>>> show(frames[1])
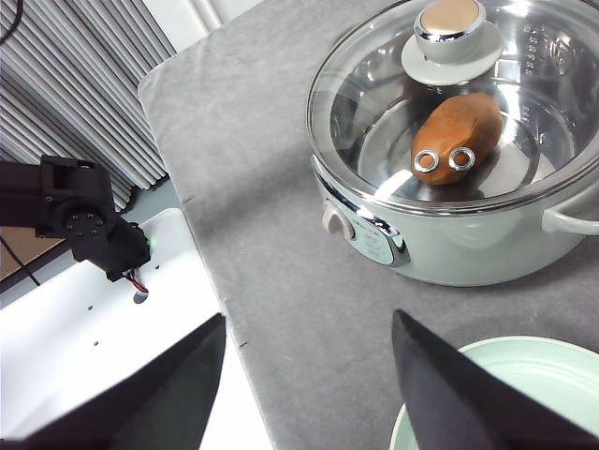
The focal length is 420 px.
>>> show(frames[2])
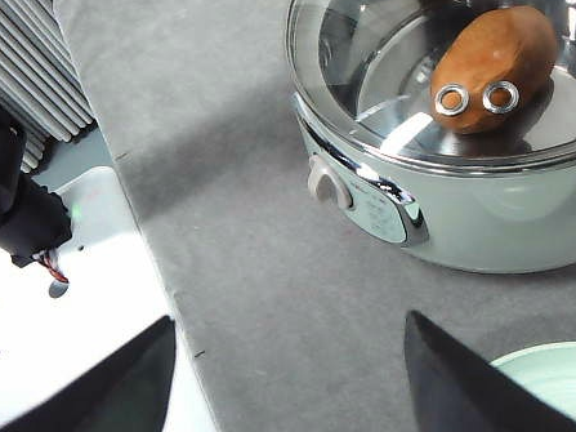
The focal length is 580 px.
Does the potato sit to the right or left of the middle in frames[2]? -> right
